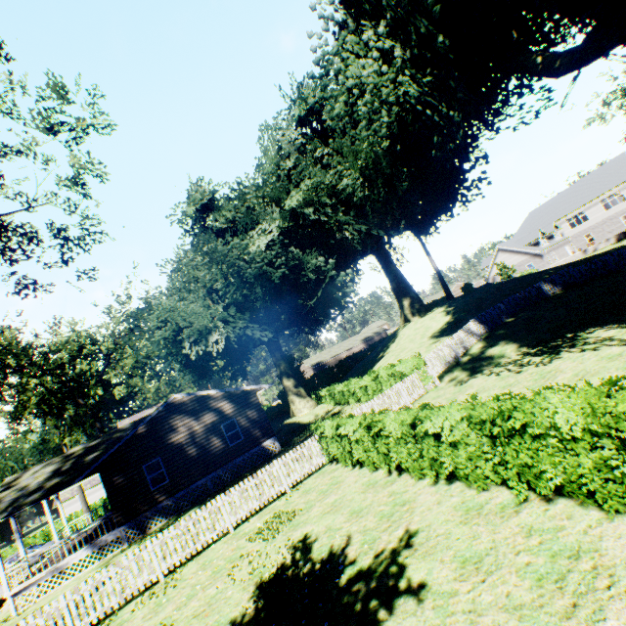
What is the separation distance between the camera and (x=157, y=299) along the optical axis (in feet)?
89.8

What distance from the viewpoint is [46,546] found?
27.2 meters

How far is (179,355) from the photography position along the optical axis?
104ft

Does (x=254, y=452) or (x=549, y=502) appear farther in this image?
(x=254, y=452)

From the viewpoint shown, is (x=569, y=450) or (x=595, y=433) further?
(x=569, y=450)

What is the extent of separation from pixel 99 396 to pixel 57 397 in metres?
5.43

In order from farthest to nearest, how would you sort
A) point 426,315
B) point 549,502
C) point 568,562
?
point 426,315 → point 549,502 → point 568,562

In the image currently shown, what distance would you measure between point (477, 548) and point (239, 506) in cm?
945

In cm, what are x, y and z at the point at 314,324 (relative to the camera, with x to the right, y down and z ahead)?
(16, 122, 3388)

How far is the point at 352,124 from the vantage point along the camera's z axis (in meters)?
33.8

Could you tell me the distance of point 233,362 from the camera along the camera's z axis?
37.5 metres

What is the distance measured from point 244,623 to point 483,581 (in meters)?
5.03

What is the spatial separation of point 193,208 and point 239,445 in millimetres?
21309

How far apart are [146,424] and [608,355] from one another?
23318 mm

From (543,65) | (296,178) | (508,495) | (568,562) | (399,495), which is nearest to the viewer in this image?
(568,562)

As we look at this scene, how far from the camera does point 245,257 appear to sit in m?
25.1

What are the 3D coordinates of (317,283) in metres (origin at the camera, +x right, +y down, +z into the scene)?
(0.39, -2.64, 27.66)

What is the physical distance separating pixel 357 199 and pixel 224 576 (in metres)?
27.8

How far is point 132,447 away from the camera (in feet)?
63.2

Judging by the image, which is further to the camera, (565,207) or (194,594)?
(565,207)

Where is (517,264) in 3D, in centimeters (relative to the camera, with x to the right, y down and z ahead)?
(3472, -820, 5303)

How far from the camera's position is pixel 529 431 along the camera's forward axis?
5.27 metres

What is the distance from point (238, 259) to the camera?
24078 mm
